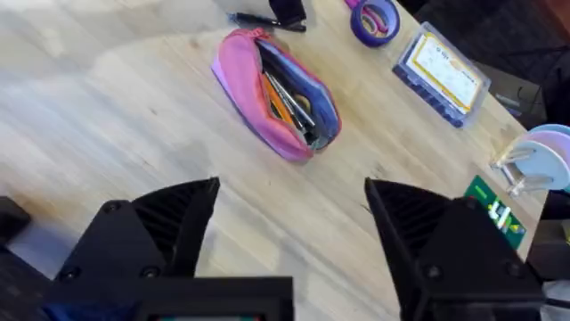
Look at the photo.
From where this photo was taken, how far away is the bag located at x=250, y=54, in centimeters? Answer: I'd estimate 45 centimeters.
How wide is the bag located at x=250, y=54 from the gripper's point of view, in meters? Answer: Somewhere near 0.12 meters.
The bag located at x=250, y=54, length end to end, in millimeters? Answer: Maybe 224 millimeters.
